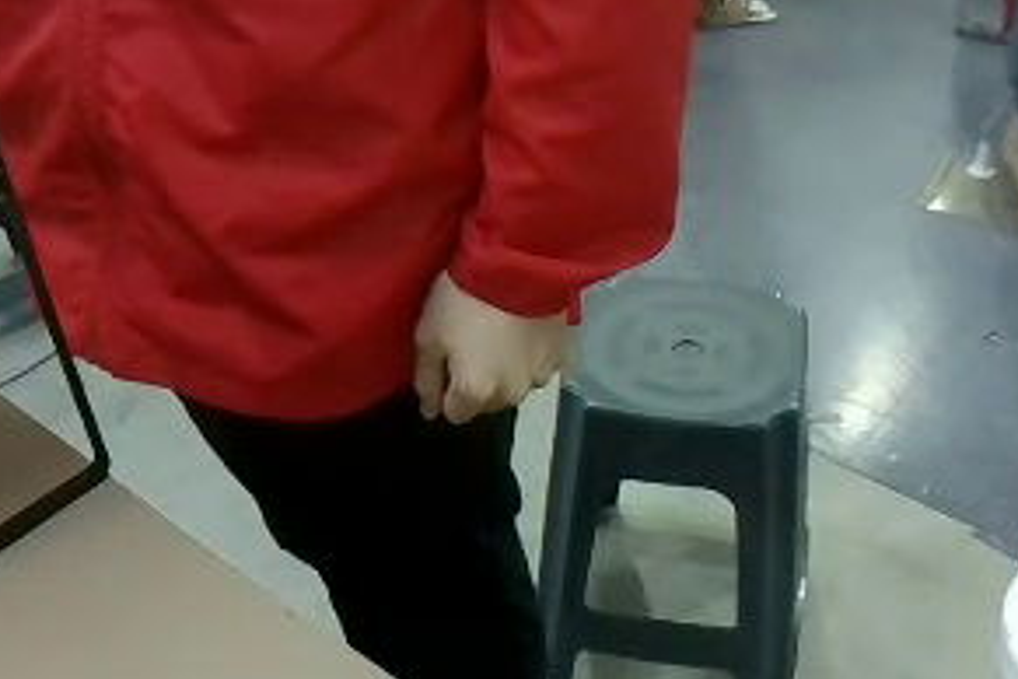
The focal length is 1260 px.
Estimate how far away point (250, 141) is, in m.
0.62
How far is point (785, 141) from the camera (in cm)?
249.3
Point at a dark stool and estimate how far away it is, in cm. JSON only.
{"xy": [680, 393], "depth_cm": 127.1}
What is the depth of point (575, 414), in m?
1.30
